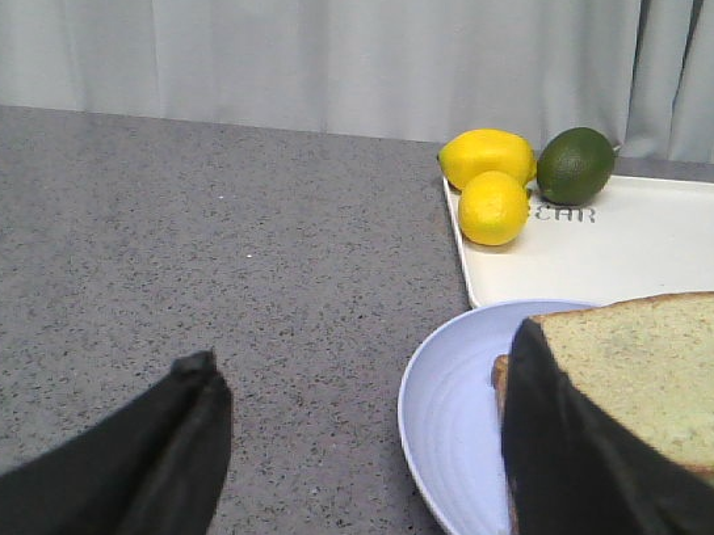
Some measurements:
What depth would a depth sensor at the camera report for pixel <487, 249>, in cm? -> 53.4
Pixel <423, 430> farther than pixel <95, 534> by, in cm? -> 27.2
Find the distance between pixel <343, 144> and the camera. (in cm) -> 71.0
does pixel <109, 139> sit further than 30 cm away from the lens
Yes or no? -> yes
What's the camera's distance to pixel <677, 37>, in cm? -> 66.5
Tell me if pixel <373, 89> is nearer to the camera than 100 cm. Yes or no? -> yes
